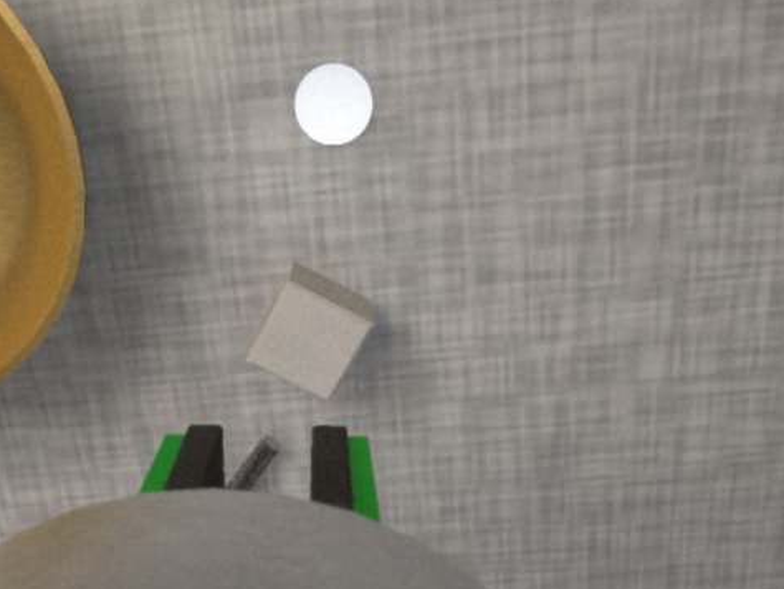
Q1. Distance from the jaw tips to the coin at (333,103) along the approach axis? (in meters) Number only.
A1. 0.108

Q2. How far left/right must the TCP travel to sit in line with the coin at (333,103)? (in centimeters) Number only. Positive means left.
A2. -1.5

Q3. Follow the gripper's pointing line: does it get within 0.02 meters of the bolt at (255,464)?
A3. no

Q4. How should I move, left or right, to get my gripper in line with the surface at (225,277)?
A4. left

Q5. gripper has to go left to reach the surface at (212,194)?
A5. yes

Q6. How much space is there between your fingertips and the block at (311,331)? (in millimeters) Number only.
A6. 81

